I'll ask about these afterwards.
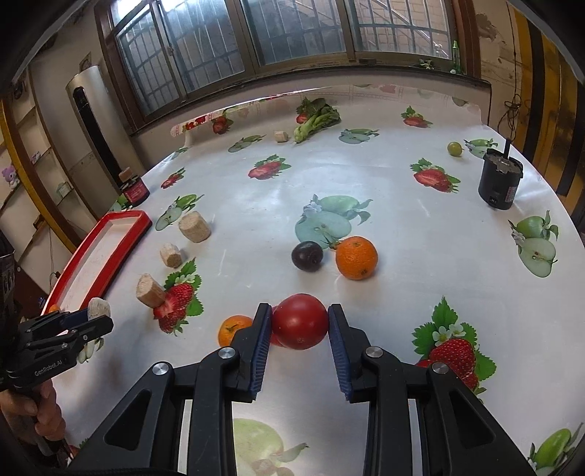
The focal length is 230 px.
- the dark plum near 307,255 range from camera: 19.8 cm.
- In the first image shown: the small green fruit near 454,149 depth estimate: 29.2 cm.
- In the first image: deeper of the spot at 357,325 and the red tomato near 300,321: The spot at 357,325.
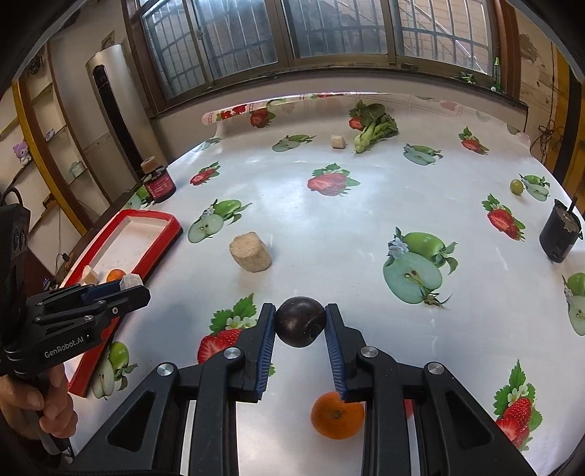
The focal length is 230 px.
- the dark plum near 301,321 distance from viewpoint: 10.7 cm.
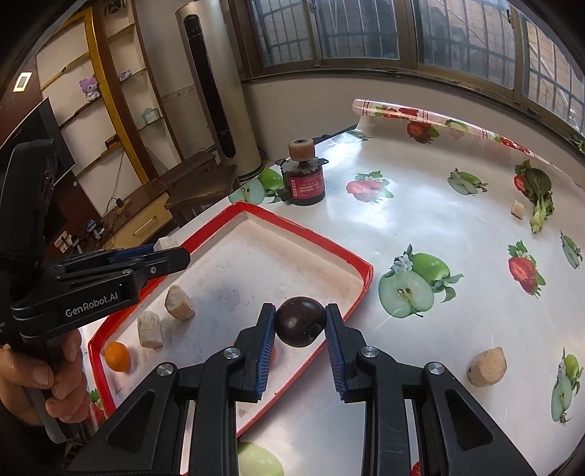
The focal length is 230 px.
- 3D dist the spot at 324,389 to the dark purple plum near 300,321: 9.5 cm.
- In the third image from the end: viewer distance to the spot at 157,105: 148.6 cm.
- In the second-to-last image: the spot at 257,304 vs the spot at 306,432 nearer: The spot at 306,432.
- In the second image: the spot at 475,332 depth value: 14.2 cm.
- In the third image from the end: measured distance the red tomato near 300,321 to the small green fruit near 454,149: 38.9 cm.
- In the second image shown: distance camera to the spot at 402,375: 6.7 cm.
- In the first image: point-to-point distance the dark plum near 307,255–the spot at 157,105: 233.3 cm.
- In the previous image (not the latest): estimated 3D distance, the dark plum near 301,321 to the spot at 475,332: 16.1 cm.
